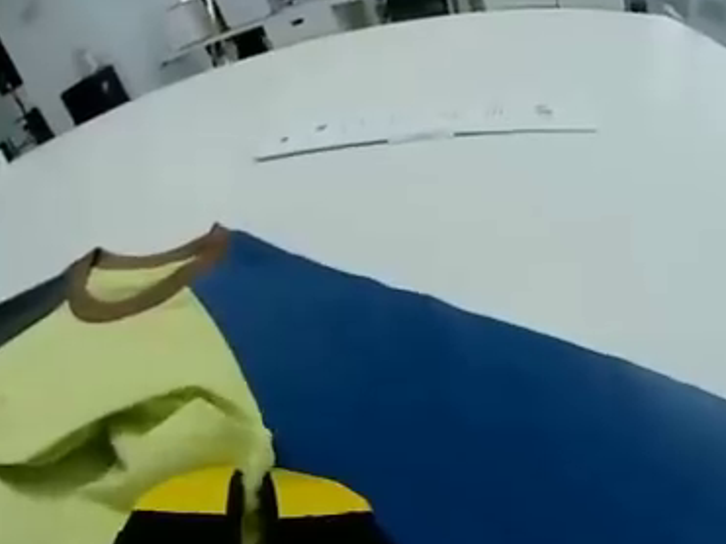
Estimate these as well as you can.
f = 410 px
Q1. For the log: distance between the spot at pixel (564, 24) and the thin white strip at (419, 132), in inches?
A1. I get 18.9 inches.

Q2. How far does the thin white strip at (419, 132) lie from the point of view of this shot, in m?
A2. It's 0.315 meters away.

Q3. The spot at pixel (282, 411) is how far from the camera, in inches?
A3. Roughly 5.9 inches from the viewpoint.

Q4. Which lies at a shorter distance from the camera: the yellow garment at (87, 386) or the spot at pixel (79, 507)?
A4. The spot at pixel (79, 507) is closer to the camera.

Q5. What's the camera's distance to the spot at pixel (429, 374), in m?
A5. It's 0.151 meters away.

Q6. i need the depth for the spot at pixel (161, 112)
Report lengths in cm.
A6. 65.4 centimeters or so.

